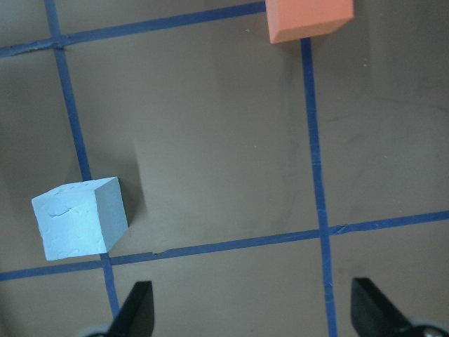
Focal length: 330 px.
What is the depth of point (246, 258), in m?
0.414
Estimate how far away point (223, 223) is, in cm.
40.5
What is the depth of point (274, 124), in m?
0.378
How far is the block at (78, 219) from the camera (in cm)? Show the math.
Real size ≈ 9.0 cm
Endpoints: (39, 228), (123, 210)
Size in the image = √((123 - 39)² + (228 - 210)²) = 86 px
Distance = focal length × real size / size in the image = 330 × 9.0 / 86 = 34.5 cm
